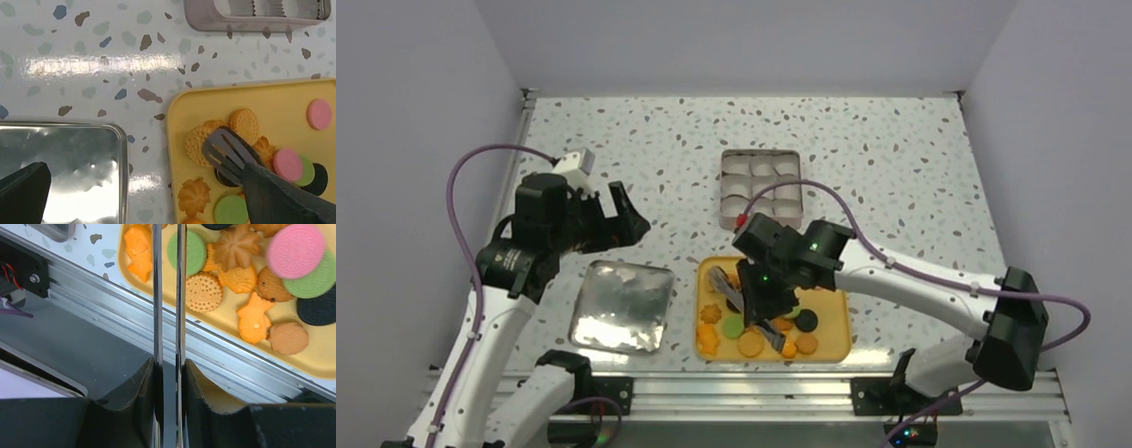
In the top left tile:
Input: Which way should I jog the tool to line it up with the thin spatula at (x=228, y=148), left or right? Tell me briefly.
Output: The thin spatula at (x=228, y=148)? right.
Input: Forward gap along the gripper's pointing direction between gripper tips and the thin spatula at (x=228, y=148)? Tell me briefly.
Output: Close to 14.2 centimeters.
